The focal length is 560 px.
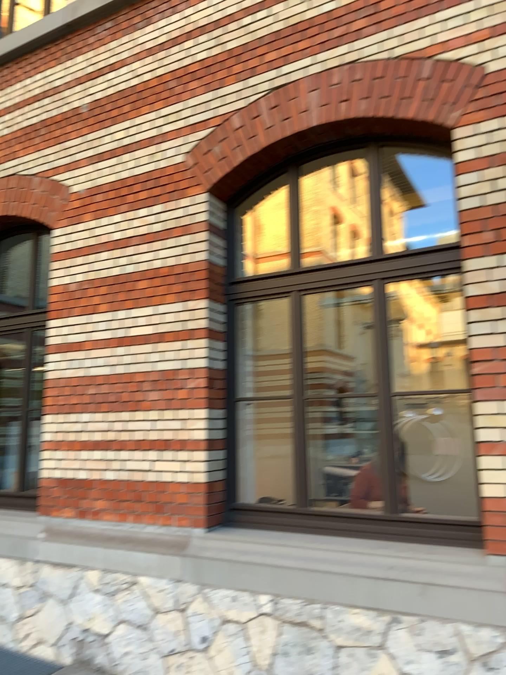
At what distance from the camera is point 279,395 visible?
14.2ft

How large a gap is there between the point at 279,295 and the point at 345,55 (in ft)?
5.40

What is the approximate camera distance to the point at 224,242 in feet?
13.3

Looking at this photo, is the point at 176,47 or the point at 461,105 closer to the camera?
the point at 461,105

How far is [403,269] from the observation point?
11.6ft

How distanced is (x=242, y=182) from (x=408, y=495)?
253 centimetres

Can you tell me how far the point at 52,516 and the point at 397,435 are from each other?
2709 mm

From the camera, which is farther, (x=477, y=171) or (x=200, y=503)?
(x=200, y=503)

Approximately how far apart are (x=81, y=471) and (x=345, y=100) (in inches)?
129

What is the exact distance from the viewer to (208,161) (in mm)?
4113

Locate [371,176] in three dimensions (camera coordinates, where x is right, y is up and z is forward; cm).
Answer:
(80, 103, 373)

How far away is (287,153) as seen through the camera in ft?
13.0

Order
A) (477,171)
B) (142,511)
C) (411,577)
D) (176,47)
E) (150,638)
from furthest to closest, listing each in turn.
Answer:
(176,47) > (142,511) > (150,638) > (477,171) > (411,577)

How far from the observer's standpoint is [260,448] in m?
4.31

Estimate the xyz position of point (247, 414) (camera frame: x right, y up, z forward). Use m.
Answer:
(-0.03, -0.66, 4.37)

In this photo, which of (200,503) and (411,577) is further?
(200,503)

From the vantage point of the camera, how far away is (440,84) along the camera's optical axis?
3.30m

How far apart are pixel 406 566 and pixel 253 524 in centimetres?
106

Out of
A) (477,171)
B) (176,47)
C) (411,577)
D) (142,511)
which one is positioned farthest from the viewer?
(176,47)

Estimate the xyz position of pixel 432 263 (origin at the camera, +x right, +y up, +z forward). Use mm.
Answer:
(1112, 410, 3443)

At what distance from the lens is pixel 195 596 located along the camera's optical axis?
11.5ft

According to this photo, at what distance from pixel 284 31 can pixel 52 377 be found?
317cm

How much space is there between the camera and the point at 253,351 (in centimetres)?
448
